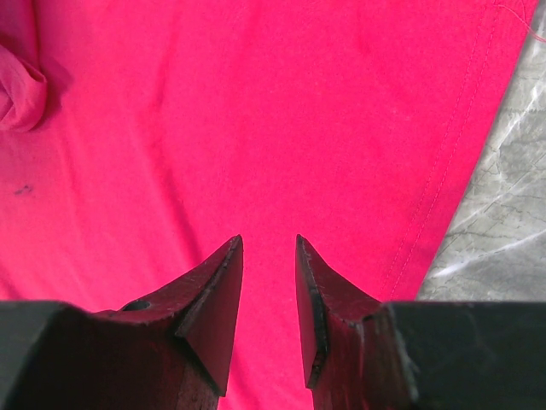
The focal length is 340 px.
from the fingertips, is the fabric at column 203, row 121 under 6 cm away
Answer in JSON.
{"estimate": false}
